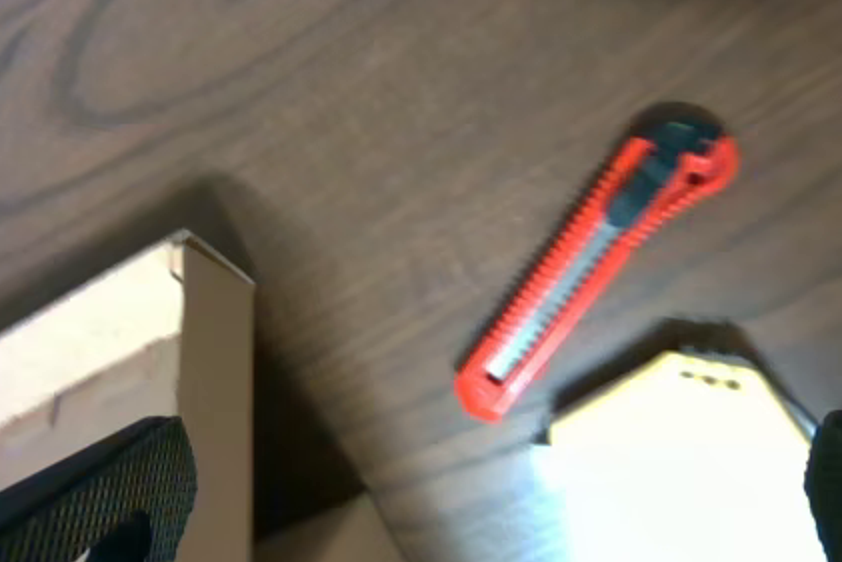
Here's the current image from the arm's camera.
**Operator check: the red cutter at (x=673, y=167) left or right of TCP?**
Right

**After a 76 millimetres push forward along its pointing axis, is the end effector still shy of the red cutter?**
Yep

